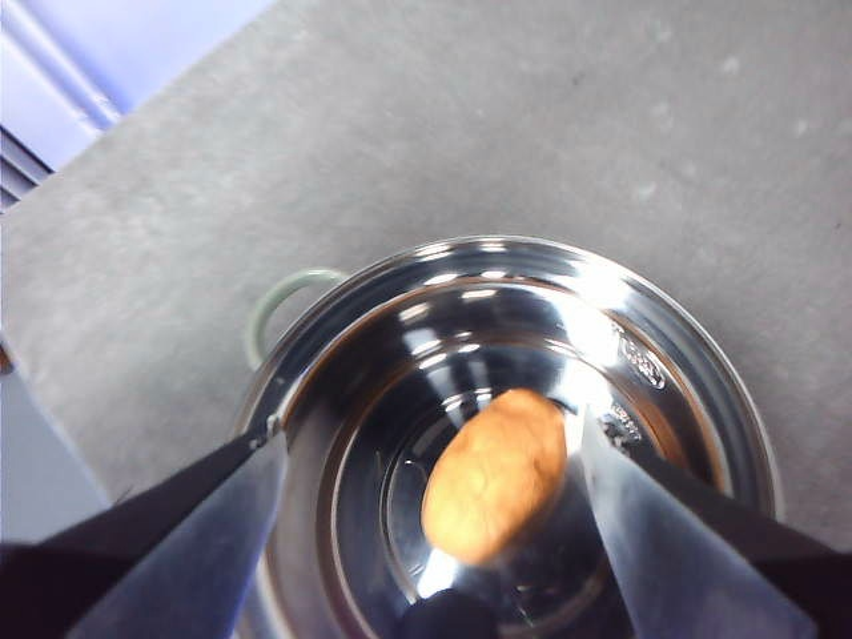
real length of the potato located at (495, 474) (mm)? 90 mm
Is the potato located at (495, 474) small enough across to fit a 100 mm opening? yes
